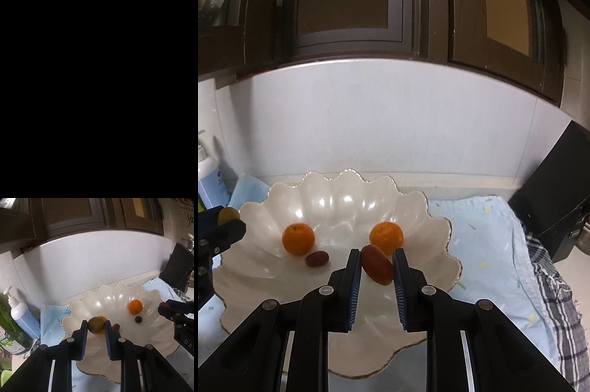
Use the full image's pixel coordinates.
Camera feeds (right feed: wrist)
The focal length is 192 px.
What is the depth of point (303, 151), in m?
0.29
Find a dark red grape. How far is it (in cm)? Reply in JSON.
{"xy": [317, 259], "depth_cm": 22.6}
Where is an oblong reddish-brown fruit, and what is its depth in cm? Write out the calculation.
Location: (377, 264)
Edges: (366, 273), (387, 257)
Span in the image = √((387 - 366)² + (273 - 257)²) = 26 px
True span ≈ 1.6 cm
Depth = focal length × true span / span in the image = 192 × 1.6 / 26 = 11.8 cm
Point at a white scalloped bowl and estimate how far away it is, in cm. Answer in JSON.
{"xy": [337, 200], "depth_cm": 29.9}
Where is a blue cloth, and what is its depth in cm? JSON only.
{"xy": [483, 237], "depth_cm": 27.0}
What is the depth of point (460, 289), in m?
0.21
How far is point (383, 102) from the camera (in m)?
0.25
